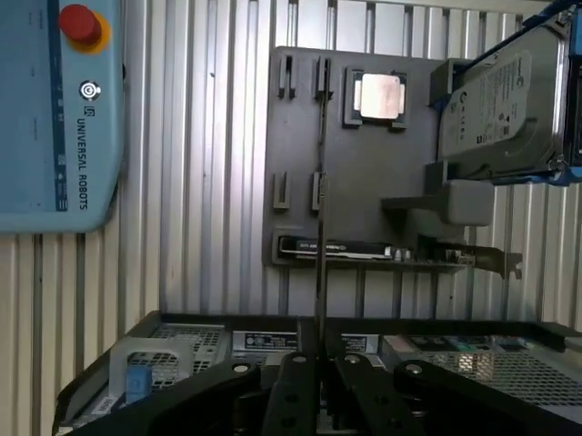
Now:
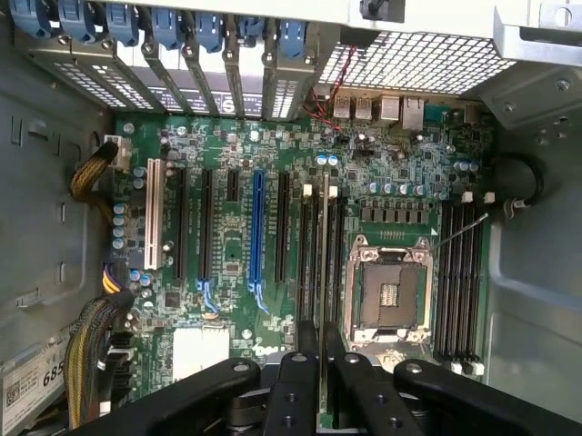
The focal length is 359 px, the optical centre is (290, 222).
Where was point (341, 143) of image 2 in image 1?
hidden
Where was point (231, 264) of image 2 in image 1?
out of view
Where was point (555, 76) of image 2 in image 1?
out of view
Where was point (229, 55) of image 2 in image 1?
hidden
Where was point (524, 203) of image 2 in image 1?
out of view
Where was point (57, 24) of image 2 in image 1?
hidden
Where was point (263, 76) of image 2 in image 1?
hidden
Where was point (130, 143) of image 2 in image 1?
hidden
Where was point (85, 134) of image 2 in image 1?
hidden
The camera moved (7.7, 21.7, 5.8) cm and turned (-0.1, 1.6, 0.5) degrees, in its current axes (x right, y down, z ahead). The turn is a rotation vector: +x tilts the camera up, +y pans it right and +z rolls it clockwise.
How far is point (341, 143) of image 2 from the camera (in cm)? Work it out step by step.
Match in image 1: hidden, so can't triangulate
Depth ≈ 28.7 cm
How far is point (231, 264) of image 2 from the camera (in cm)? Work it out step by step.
Match in image 1: out of view, so can't triangulate
Depth ≈ 29.6 cm
